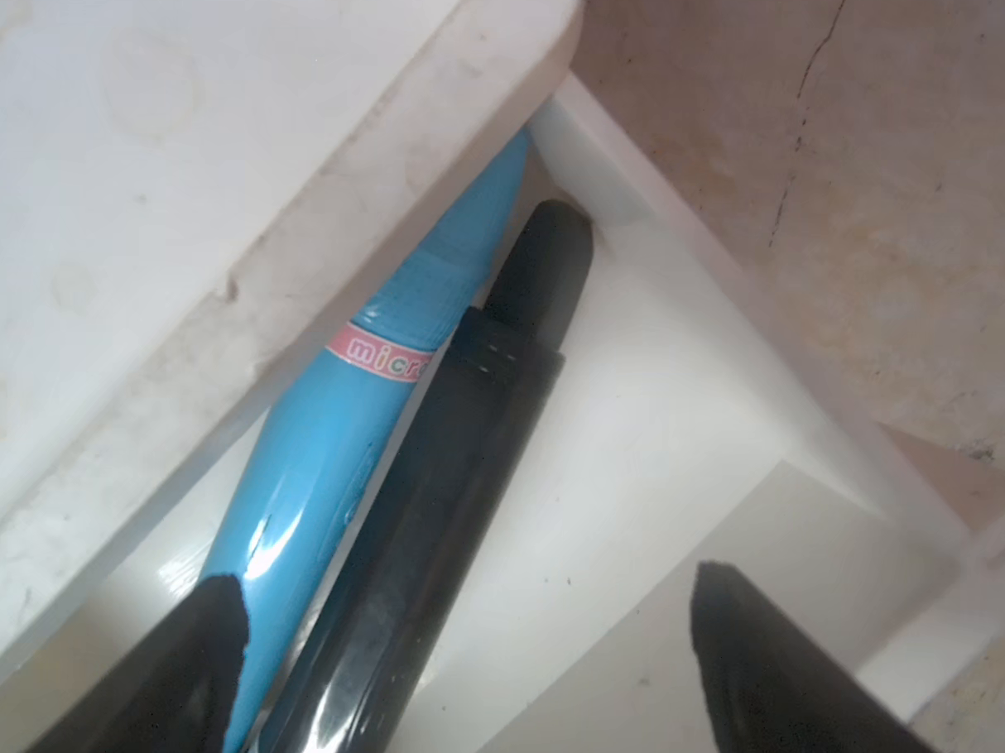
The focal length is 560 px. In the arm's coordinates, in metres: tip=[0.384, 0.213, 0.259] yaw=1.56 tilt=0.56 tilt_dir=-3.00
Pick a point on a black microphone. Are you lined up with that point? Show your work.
Black microphone: at (438, 504)
Going straight down, the gripper lands at: (485, 523)
Error right in the image ≈ -0.012 m
Error up in the image ≈ 0.005 m
Image right, in the arm's axes = (cos(yaw), sin(yaw)) = (cos(1.56), sin(1.56)) = (0.011, 1.000)
Image up, in the arm's axes = (-sin(yaw), cos(yaw)) = (-1.000, 0.011)
Move = error right × image right + error up × image up = -0.012 × (0.011, 1.000) + 0.005 × (-1.000, 0.011) = (-0.005, -0.012) m
Goal = tip + move = (0.384, 0.213) + (-0.005, -0.012) = (0.379, 0.201) m
Length of the move = √((-0.005)² + (-0.012)²) = 0.013 m
Lined up (within 0.02 m)? 0.013 < 0.02, so yes
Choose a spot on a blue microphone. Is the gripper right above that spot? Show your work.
Blue microphone: at (334, 434)
Going straight down, the gripper lands at: (485, 523)
Error right in the image ≈ -0.037 m
Error up in the image ≈ 0.024 m
Image right, in the arm's axes = (cos(yaw), sin(yaw)) = (cos(1.56), sin(1.56)) = (0.011, 1.000)
Image up, in the arm's axes = (-sin(yaw), cos(yaw)) = (-1.000, 0.011)
Move = error right × image right + error up × image up = -0.037 × (0.011, 1.000) + 0.024 × (-1.000, 0.011) = (-0.024, -0.037) m
Goal = tip + move = (0.384, 0.213) + (-0.024, -0.037) = (0.360, 0.176) m
Length of the move = √((-0.024)² + (-0.037)²) = 0.044 m
Lined up (within 0.02 m)? 0.044 ≥ 0.02, so no
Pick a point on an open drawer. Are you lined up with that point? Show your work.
Open drawer: at (653, 417)
Going straight down, the gripper lands at: (485, 523)
Error right in the image ≈ 0.051 m
Error up in the image ≈ 0.025 m
Image right, in the arm's axes = (cos(yaw), sin(yaw)) = (cos(1.56), sin(1.56)) = (0.011, 1.000)
Image up, in the arm's axes = (-sin(yaw), cos(yaw)) = (-1.000, 0.011)
Move = error right × image right + error up × image up = 0.051 × (0.011, 1.000) + 0.025 × (-1.000, 0.011) = (-0.024, 0.051) m
Goal = tip + move = (0.384, 0.213) + (-0.024, 0.051) = (0.360, 0.264) m
Length of the move = √((-0.024)² + 0.051²) = 0.056 m
Lined up (within 0.02 m)? 0.056 ≥ 0.02, so no
